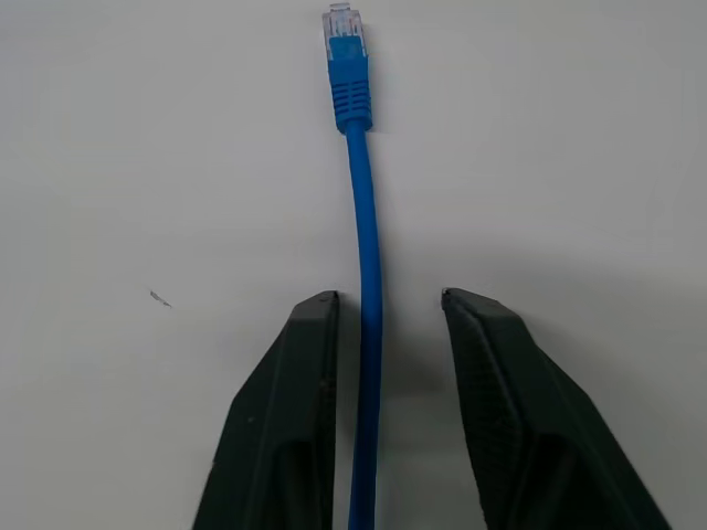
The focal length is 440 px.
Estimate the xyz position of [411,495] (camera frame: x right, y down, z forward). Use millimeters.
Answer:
(13, 48, 90)

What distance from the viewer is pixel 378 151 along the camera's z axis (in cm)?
11.3

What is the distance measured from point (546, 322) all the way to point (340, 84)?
0.076 meters

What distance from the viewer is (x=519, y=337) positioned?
0.236ft

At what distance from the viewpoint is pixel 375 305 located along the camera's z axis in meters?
0.096

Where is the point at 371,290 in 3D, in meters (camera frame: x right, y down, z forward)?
(0.005, 0.006, 0.096)

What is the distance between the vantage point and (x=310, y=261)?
109mm

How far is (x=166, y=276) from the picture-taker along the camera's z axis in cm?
11.4

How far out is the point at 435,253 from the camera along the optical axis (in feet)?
0.352

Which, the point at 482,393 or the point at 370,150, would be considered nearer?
the point at 482,393

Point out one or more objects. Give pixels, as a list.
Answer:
- cable (363,276)

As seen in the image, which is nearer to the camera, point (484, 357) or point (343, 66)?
point (484, 357)

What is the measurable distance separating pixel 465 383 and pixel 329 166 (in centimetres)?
6.3

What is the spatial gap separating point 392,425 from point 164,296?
0.215 ft

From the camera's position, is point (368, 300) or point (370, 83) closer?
point (368, 300)

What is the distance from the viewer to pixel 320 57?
12.1cm

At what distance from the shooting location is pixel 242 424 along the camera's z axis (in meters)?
0.063

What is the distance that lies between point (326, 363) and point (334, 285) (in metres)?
0.037
